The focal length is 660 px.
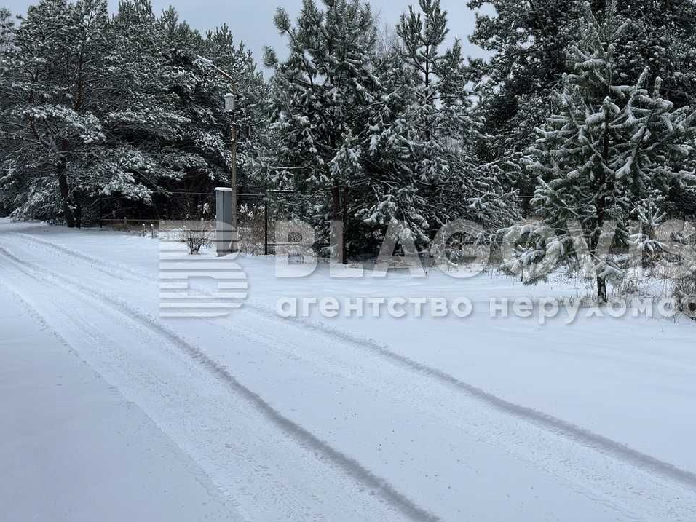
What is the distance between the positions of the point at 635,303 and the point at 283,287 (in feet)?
18.3

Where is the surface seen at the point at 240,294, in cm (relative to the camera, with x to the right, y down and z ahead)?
(-155, 51, 1038)

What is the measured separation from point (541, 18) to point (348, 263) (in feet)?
24.5

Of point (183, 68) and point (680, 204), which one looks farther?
point (183, 68)

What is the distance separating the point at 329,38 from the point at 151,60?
65.6 feet

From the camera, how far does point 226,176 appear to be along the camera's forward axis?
36236 millimetres

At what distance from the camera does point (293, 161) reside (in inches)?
603

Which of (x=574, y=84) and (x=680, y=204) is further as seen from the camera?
(x=680, y=204)

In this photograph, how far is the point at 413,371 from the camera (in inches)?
227

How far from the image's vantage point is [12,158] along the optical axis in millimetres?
32761

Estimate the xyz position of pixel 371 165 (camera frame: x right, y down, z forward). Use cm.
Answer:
(59, -212, 1487)

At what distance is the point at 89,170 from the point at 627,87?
26.2 m

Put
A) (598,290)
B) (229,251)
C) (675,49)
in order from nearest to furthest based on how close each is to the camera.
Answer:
(598,290)
(675,49)
(229,251)

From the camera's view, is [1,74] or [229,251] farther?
[1,74]

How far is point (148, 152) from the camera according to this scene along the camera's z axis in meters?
34.0

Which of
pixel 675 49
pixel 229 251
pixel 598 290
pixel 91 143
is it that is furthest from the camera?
pixel 91 143

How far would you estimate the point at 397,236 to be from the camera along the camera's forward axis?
47.0 ft

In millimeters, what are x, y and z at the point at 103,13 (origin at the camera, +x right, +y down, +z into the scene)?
(-10884, -11325, 32669)

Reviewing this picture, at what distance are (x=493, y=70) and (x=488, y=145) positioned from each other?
183 cm

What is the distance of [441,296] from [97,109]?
26.7 metres

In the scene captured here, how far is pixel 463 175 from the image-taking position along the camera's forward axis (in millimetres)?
15525

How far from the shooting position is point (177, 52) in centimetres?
3482

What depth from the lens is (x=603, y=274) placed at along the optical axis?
27.6 feet
